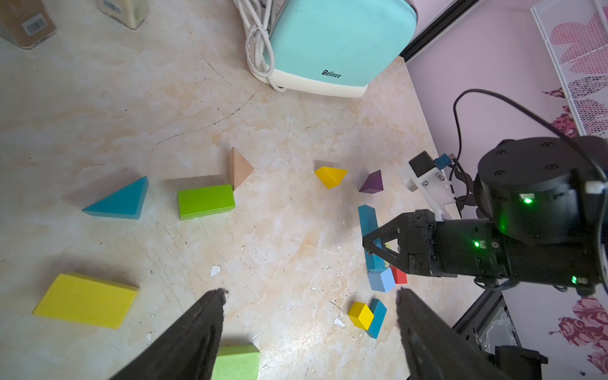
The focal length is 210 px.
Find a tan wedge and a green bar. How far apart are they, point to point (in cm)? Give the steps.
Tan wedge: at (240, 167), depth ≈ 28.3 cm
Green bar: at (205, 200), depth ≈ 24.9 cm
Difference in the image plane ≈ 5.0 cm
Depth difference = 28.3 - 24.9 = 3.4 cm
Total distance = √(difference in the image plane² + depth difference²) = √(5.0² + 3.4²) = 6.0 cm
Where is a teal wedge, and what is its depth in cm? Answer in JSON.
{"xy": [121, 200], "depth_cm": 20.9}
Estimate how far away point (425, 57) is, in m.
0.71
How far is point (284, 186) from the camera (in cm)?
34.4
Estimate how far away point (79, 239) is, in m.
0.21
